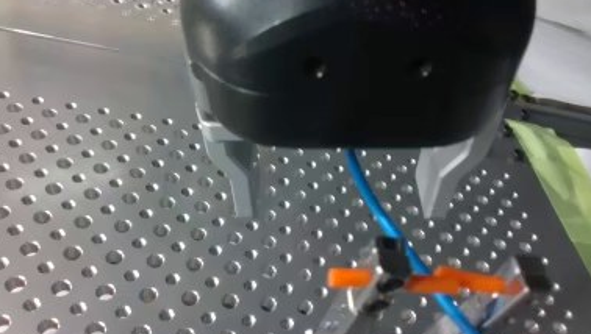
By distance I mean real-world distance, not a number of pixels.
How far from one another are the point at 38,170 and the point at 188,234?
93 mm

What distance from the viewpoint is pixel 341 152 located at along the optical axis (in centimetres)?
34.5

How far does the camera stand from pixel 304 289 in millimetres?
258

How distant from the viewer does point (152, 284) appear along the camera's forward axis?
0.240 meters

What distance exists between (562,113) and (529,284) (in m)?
0.464

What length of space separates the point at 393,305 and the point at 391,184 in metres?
0.096

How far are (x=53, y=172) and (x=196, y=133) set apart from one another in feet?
0.293

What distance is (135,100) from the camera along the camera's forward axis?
0.331 meters

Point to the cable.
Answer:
[368,197]

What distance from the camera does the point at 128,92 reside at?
0.335m

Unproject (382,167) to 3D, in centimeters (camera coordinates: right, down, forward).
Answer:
(6.3, 0.1, 34.5)

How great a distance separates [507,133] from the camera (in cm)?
41.2

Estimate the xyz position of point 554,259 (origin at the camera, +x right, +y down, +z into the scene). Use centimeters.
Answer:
(17.8, 6.4, 32.2)

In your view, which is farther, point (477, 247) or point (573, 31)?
point (573, 31)

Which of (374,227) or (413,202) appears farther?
(413,202)

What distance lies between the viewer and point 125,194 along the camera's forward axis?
27.5cm

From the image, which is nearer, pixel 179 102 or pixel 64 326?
pixel 64 326

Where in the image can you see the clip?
(429,281)

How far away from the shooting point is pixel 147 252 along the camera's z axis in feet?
0.827

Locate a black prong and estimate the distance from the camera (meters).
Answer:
[391, 255], 0.076 meters
